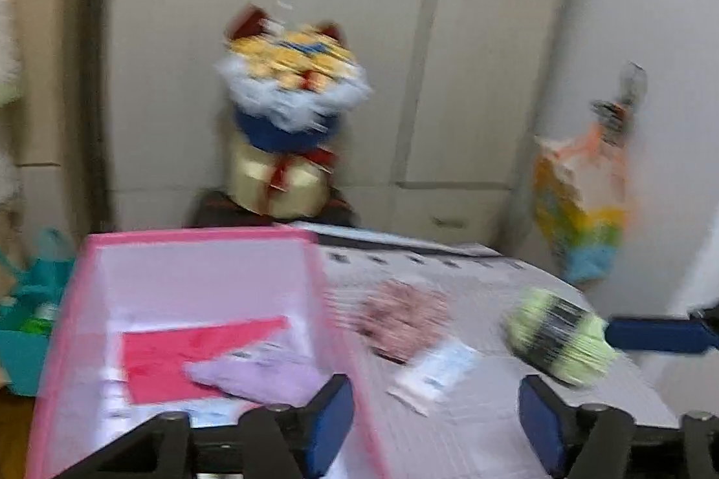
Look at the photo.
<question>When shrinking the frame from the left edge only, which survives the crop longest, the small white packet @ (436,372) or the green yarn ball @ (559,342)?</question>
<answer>the green yarn ball</answer>
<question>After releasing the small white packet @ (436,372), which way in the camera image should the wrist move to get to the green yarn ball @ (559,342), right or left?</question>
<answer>right</answer>
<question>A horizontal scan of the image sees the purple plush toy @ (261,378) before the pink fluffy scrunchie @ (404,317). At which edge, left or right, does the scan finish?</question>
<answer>right</answer>
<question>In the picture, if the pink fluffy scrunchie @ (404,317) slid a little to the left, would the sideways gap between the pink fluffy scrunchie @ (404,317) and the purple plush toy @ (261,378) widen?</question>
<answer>no</answer>
